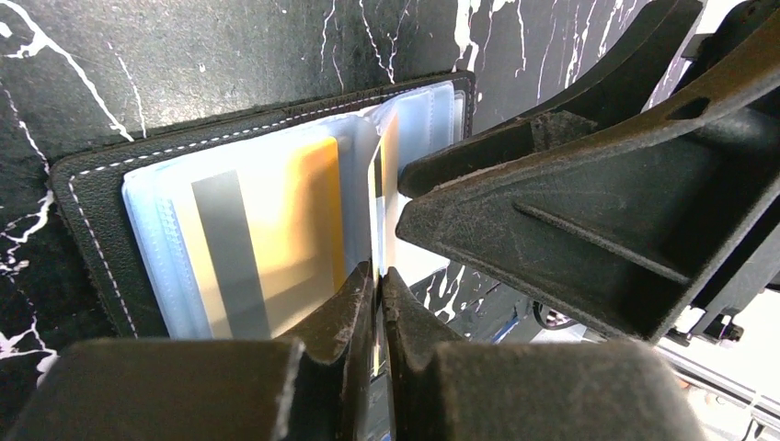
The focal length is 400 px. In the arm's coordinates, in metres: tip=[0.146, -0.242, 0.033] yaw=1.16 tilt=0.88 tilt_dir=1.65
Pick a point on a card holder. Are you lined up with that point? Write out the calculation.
Card holder: at (131, 268)
Going straight down, the gripper lands at: (359, 261)
Gap right in the picture ≈ -0.072 m
Gap up in the picture ≈ 0.030 m
Picture right, in the arm's axes = (cos(yaw), sin(yaw)) = (cos(1.16), sin(1.16)) = (0.399, 0.917)
Picture up, in the arm's axes = (-sin(yaw), cos(yaw)) = (-0.917, 0.399)
Move = gap right × picture right + gap up × picture up = -0.072 × (0.399, 0.917) + 0.030 × (-0.917, 0.399) = (-0.056, -0.054) m
New position = tip + move = (0.146, -0.242) + (-0.056, -0.054) = (0.090, -0.296) m
Length of the move = √((-0.056)² + (-0.054)²) = 0.078 m
Lined up (within 0.02 m)? 0.078 ≥ 0.02, so no
